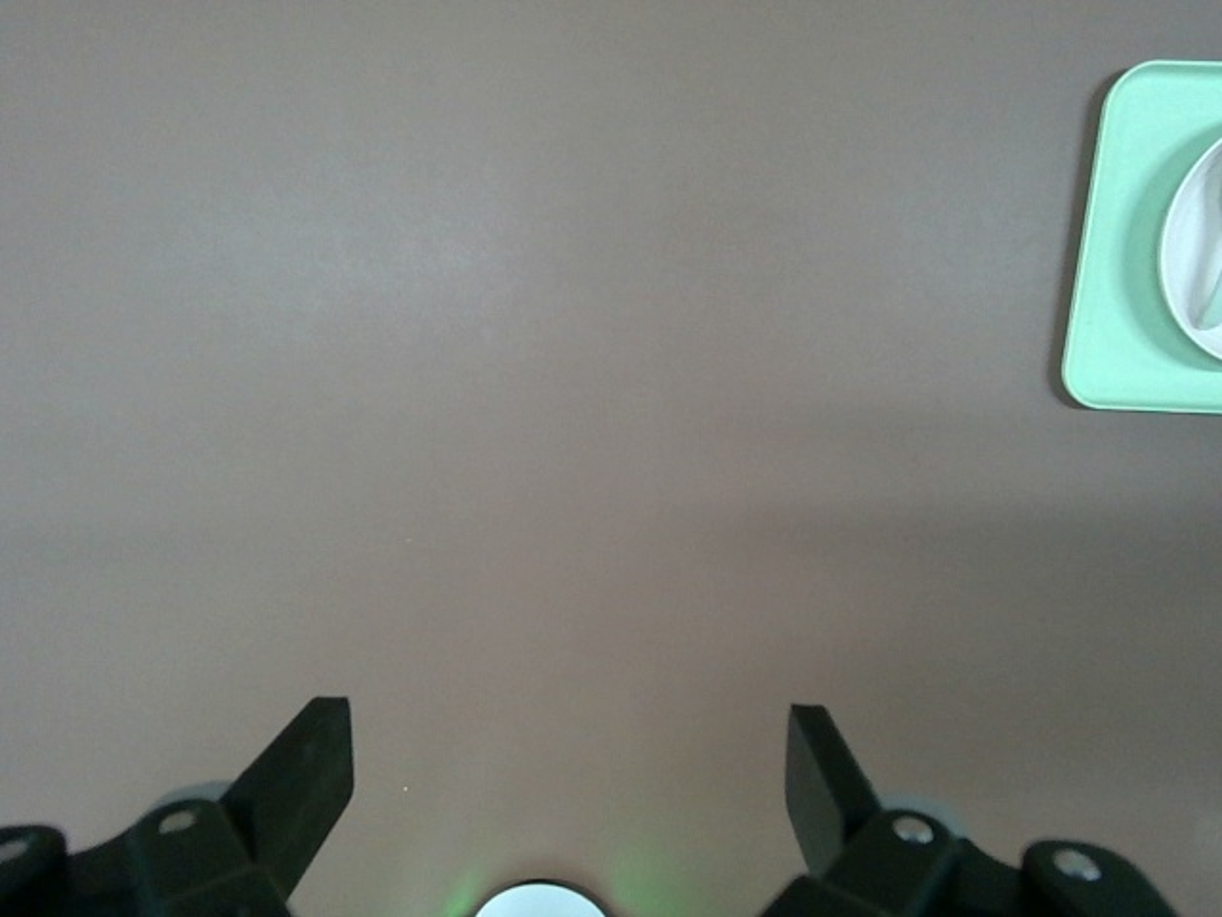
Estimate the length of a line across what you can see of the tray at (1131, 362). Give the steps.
True size ≈ 26.8 cm
Edge pixels: (1141, 63), (1141, 409)
Apparent size = 409 - 63 = 346 px
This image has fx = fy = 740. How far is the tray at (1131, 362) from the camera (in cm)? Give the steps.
Distance = focal length × true size / apparent size = 740 × 26.8 / 346 = 57.3 cm
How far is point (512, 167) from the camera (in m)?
0.59
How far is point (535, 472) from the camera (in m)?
0.63
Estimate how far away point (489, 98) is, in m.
0.58
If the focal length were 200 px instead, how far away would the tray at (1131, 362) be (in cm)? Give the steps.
Distance = focal length × true size / apparent size = 200 × 26.8 / 346 = 15.5 cm
